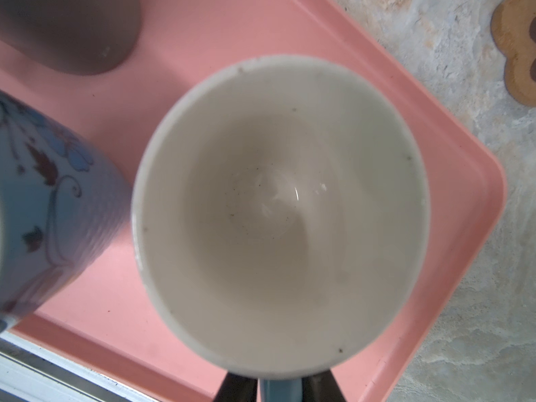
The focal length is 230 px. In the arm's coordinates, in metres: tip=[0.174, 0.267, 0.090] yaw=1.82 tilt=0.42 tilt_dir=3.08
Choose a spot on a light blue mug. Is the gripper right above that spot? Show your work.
Light blue mug: pixel (45, 193)
Where the gripper would land: (262, 275)
Offset right in the picture ≈ -0.070 m
Offset up in the picture ≈ 0.057 m
Picture right, in the arm's axes = (cos(yaw), sin(yaw)) = (cos(1.82), sin(1.82)) = (-0.247, 0.969)
Picture up, in the arm's axes = (-sin(yaw), cos(yaw)) = (-0.969, -0.247)
Move = offset right * picture right + offset up * picture up = -0.070 * (-0.247, 0.969) + 0.057 * (-0.969, -0.247) = (-0.038, -0.082) m
Goal = tip + move = (0.174, 0.267) + (-0.038, -0.082) = (0.136, 0.185) m
Length of the move = sqrt((-0.038)^2 + (-0.082)^2) = 0.090 m
Lined up (within 0.02 m)? 0.090 >= 0.02, so no
